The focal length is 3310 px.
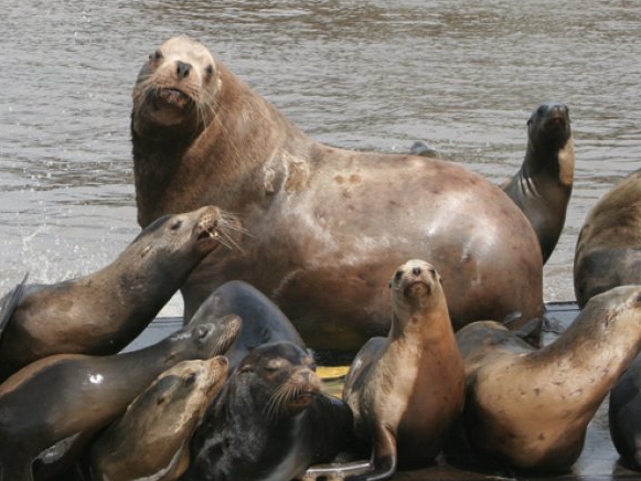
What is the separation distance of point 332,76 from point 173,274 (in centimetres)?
2346

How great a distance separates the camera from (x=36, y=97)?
3249 centimetres

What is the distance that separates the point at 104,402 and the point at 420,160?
3.50 m

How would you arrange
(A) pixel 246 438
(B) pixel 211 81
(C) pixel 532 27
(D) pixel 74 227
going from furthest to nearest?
1. (C) pixel 532 27
2. (D) pixel 74 227
3. (B) pixel 211 81
4. (A) pixel 246 438

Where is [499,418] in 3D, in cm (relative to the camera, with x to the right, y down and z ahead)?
(54, 54, 995)

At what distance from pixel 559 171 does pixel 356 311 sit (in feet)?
10.1

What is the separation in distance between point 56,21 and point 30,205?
16.2 m

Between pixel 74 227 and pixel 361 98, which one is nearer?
pixel 74 227

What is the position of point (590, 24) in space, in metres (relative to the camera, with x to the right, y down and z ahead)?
(3.33, -2.65, 40.67)

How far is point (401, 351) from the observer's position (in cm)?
1015

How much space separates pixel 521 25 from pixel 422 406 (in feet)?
101

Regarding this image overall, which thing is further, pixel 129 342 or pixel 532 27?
pixel 532 27

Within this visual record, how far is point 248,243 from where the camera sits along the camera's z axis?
12.4 m

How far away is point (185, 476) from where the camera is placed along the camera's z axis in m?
9.63

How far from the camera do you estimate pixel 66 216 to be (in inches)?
974

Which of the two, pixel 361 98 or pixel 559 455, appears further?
pixel 361 98

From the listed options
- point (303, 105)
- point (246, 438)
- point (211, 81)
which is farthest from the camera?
point (303, 105)

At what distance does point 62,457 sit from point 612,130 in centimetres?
2052

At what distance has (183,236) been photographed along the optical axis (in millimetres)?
10753

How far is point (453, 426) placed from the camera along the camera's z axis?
10.2m

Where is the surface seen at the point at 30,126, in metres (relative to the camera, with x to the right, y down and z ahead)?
(-2.66, -1.05, 30.38)

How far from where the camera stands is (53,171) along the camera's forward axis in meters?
27.4

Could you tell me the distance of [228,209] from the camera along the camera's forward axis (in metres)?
12.4
